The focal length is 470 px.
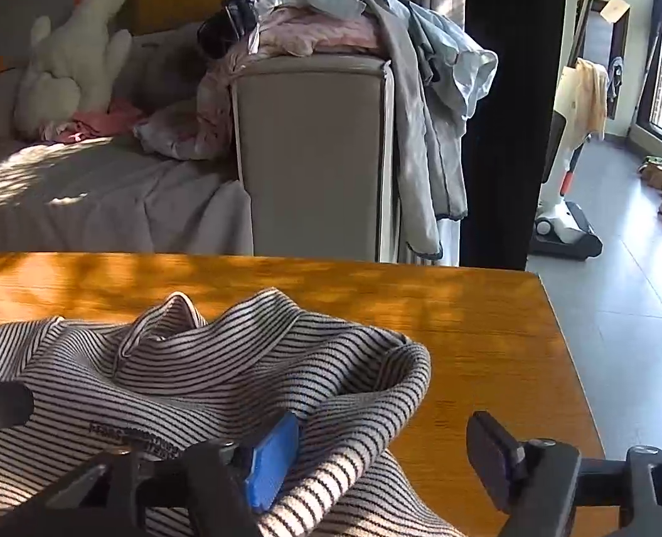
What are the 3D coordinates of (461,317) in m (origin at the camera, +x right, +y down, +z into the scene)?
(0.089, 0.033, 0.312)

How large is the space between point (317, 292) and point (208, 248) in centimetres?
48.4

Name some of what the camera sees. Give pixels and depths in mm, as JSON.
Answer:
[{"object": "white plush toy", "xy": [74, 55], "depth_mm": 1200}, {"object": "floor cleaner", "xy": [563, 212], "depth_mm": 1524}, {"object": "sofa", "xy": [61, 199], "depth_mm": 840}]

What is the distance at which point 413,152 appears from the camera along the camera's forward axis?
792mm

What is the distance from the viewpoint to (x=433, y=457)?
21.3 centimetres

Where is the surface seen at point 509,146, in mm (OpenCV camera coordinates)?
(449, -321, 1119)

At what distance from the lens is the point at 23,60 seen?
1.483 meters

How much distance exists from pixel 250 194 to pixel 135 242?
24.8cm

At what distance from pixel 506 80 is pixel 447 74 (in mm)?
293

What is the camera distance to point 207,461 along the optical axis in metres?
0.083

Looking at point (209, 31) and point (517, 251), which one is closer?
point (209, 31)

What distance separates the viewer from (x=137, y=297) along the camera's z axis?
347mm

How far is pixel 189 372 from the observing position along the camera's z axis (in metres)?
0.191

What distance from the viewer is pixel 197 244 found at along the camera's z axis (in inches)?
30.80

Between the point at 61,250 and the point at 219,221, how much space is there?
0.400 metres

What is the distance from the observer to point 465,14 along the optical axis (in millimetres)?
935

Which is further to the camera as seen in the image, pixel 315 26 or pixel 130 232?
pixel 130 232
